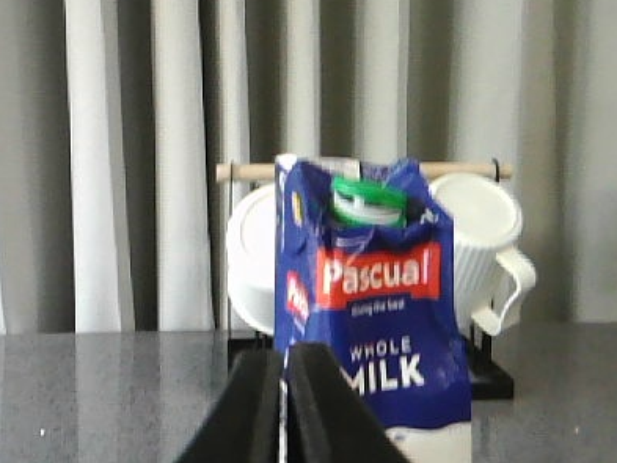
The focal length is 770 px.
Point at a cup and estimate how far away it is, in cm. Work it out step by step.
Position in the image: (487, 215)
Edge pixels: (471, 174), (503, 330)
Size in pixels = sqrt((503 - 471)^2 + (330 - 174)^2) = 159 px
True size ≈ 11.9 cm
Depth = focal length * true size / size in pixels = 770 * 11.9 / 159 = 57.6 cm
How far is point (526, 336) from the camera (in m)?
0.758
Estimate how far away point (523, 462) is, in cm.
49.3
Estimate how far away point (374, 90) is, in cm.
76.1
